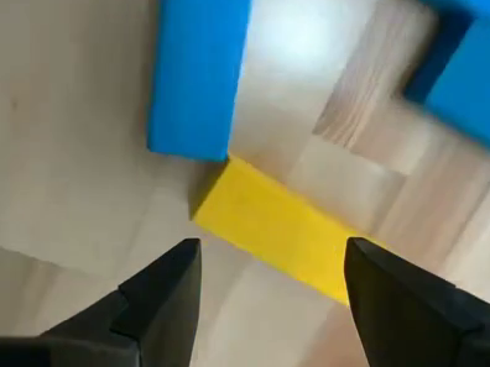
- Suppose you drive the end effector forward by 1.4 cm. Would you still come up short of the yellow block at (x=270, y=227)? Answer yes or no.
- yes
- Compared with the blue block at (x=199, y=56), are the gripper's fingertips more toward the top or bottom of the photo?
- bottom
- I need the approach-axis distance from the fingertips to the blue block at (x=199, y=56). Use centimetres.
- approx. 2.4 cm
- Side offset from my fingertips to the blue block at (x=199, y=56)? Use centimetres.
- 2.0 cm left
